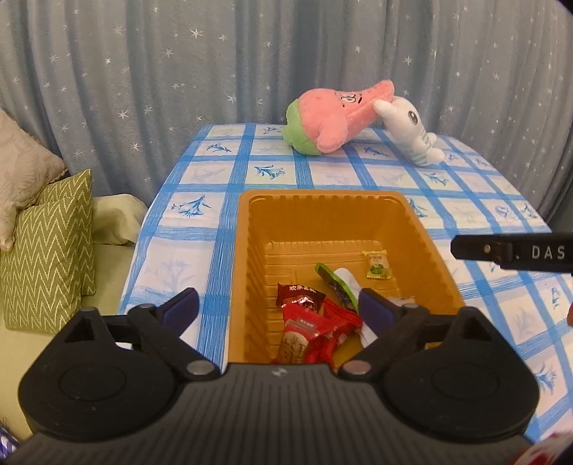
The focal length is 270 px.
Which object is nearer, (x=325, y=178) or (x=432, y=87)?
(x=325, y=178)

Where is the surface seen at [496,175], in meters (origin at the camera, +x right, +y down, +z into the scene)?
(0.579, -0.136, 0.529)

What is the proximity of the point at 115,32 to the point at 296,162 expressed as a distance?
0.63 meters

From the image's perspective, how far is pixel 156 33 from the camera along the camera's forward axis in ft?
1.72

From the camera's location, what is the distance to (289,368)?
0.197 ft

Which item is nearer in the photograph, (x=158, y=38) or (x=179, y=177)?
(x=179, y=177)

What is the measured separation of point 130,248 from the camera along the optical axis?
790mm

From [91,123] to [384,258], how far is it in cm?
95.2

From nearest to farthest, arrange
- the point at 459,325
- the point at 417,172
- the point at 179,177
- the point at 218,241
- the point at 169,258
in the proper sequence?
the point at 459,325, the point at 169,258, the point at 218,241, the point at 179,177, the point at 417,172

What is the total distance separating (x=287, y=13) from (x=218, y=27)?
0.18 metres

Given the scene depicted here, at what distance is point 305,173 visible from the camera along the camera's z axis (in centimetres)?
48.4

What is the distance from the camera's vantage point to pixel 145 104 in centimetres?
66.9

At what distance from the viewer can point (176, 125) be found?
28.52 inches

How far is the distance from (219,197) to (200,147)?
21.3 centimetres

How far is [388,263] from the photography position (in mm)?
326

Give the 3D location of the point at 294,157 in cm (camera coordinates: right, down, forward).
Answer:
(3.1, -14.1, 53.3)

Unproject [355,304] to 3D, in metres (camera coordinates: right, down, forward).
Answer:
(0.075, 0.077, 0.247)

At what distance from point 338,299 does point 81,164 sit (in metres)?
0.97

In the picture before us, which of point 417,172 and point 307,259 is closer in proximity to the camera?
point 307,259

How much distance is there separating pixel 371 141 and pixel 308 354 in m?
0.56

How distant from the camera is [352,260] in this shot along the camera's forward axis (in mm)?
331

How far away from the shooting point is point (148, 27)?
509 millimetres

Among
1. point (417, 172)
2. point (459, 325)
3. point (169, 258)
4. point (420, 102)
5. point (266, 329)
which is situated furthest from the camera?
point (420, 102)
